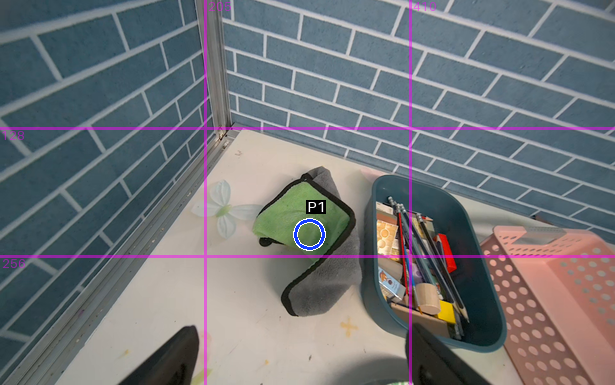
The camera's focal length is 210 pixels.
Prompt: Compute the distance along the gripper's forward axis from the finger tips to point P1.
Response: 7.9 inches.

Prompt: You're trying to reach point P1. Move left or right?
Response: Right.

